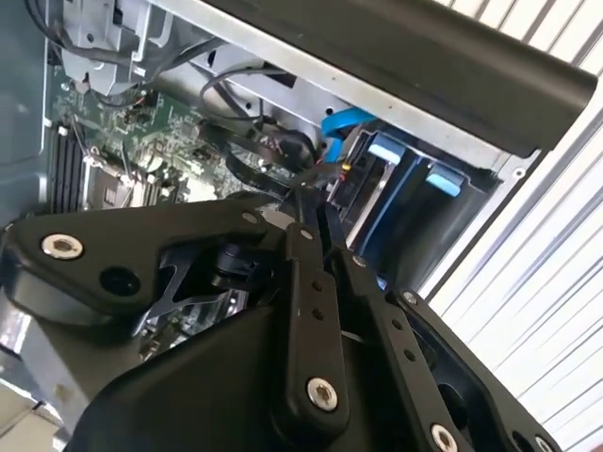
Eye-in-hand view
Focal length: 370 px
Estimate depth: pixel column 303, row 201. Use millimeters.
=> 151
What's the depth to pixel column 534, row 132, in millimeters?
=> 148
Find the distance between pixel column 109, row 316 and the camera. Use millimeters.
=> 66
Figure out whether pixel column 515, row 431 or pixel column 81, row 15 is nearer the camera.
=> pixel column 515, row 431
